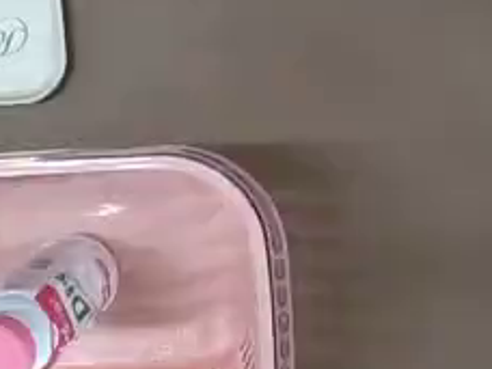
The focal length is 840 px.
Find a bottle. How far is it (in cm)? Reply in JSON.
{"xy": [48, 298], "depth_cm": 48.2}
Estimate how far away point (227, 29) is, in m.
0.610
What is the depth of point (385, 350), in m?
0.643
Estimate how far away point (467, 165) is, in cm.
62.4
